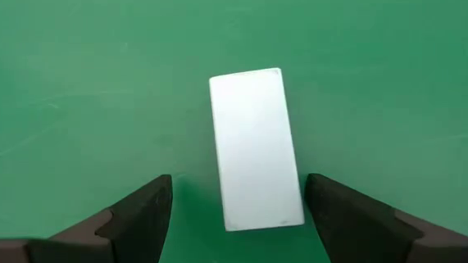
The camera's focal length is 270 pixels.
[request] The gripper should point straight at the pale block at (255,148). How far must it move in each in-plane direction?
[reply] right 0.003 m, then up 0.021 m
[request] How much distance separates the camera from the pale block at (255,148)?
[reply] 0.090 m
